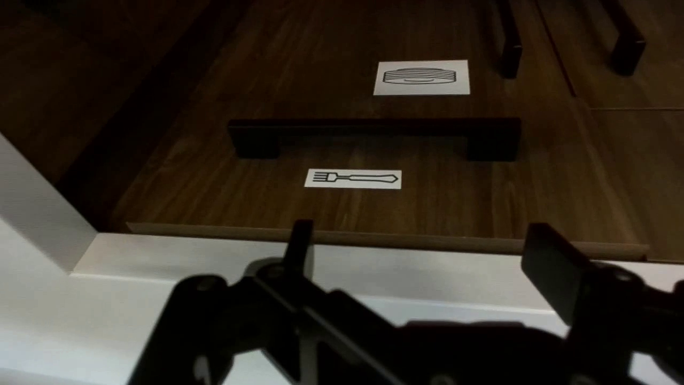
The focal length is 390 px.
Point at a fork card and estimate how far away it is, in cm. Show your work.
Position in the image: (352, 179)
Edges: (306, 177), (401, 180)
Size in pixels = √((401 - 306)² + (180 - 177)²) = 95 px
True size ≈ 7.2 cm
Depth = focal length · true size / size in pixels = 390 · 7.2 / 95 = 29.6 cm
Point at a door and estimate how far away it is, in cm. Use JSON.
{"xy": [320, 64], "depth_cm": 43.2}
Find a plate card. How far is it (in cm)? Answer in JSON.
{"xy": [422, 79], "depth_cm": 38.9}
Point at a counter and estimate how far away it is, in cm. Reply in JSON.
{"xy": [405, 272], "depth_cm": 24.5}
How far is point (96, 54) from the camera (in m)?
0.31
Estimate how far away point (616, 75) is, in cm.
36.2
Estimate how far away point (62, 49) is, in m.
0.28
